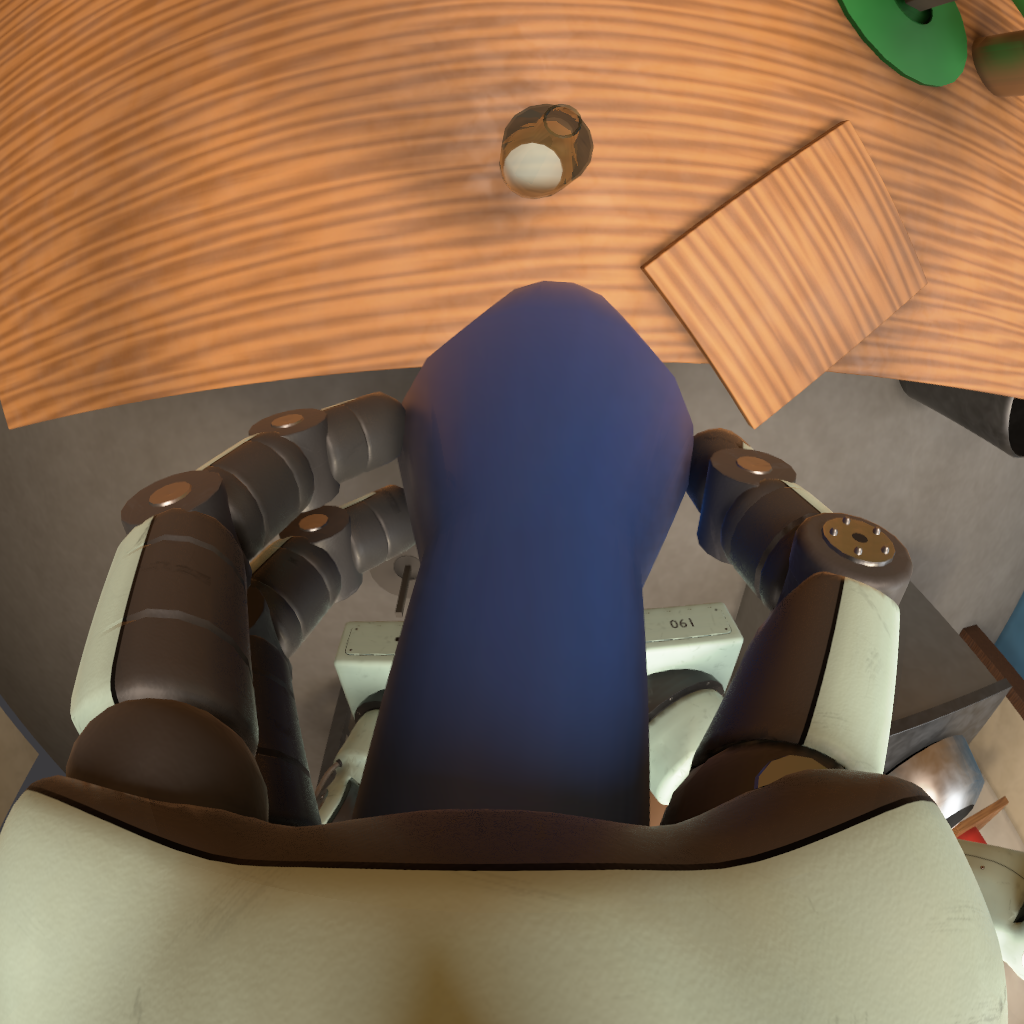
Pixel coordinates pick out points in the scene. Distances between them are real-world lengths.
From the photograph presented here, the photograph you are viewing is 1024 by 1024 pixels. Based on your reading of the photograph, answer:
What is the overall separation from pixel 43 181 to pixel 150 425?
3.840 feet

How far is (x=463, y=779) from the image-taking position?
44 millimetres

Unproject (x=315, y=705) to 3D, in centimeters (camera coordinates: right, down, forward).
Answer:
(-86.5, 85.1, 202.7)

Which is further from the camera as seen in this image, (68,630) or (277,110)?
(68,630)

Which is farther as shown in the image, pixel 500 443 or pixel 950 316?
pixel 950 316

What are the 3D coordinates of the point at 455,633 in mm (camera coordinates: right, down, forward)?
(-7, 15, 63)

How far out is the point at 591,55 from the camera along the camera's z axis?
0.371 metres

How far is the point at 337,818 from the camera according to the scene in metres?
0.435

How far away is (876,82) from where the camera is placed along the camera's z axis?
353 millimetres

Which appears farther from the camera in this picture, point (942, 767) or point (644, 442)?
point (942, 767)

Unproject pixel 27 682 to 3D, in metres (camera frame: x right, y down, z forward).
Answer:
(-3.027, 1.065, 2.039)

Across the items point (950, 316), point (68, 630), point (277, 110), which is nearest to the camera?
point (277, 110)

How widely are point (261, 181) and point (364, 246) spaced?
14.4 cm

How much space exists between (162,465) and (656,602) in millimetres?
1811

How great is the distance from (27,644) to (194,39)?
10.142 feet

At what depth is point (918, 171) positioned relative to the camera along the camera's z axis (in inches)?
16.04

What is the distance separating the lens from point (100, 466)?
1419mm

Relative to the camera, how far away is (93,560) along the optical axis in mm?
1614

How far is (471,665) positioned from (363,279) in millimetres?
524

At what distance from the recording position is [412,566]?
1.664 m

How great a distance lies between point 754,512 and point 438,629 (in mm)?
81

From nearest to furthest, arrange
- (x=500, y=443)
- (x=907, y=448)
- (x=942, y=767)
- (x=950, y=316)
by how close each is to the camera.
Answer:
(x=500, y=443)
(x=950, y=316)
(x=942, y=767)
(x=907, y=448)

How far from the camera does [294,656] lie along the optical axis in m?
1.873
